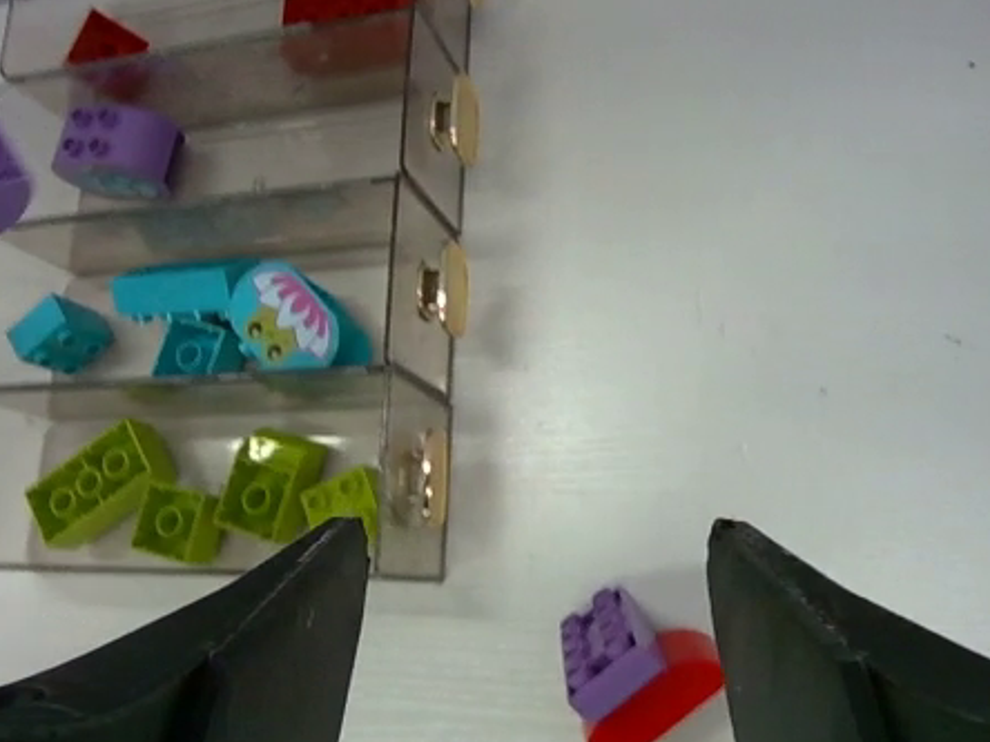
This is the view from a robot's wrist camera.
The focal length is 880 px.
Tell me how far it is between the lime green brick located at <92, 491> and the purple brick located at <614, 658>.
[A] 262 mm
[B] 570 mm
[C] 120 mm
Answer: A
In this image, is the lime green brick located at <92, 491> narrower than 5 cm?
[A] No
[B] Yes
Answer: B
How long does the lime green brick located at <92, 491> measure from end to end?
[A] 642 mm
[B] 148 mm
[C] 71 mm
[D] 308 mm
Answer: C
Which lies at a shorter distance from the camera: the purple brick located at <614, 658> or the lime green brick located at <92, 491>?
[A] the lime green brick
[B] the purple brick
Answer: B
